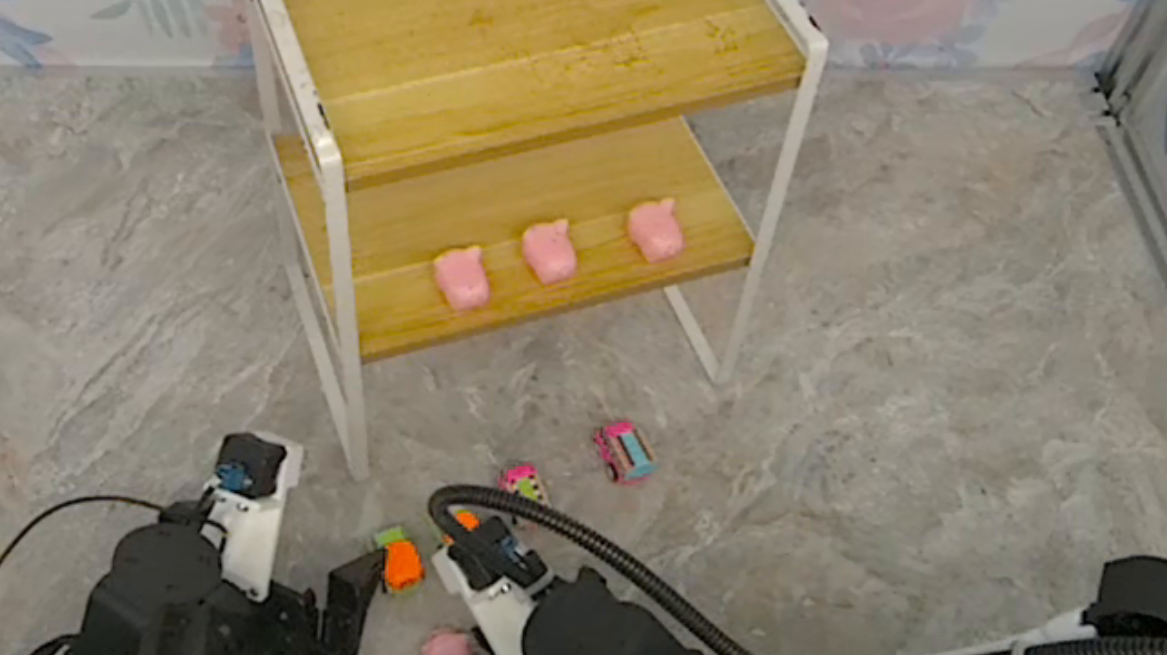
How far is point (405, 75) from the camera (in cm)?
77.0
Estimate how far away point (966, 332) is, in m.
1.060
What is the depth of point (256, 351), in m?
1.047
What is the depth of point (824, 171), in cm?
116.1
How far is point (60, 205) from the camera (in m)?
1.136
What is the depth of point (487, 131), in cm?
74.0
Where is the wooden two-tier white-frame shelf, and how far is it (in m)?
(487, 115), 0.749 m
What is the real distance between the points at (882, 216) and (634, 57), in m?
0.456
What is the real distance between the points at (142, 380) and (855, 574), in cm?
53.4
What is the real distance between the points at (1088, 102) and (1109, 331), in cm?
27.4
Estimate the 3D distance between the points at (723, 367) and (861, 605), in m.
0.192
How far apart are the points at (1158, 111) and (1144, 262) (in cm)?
18.9
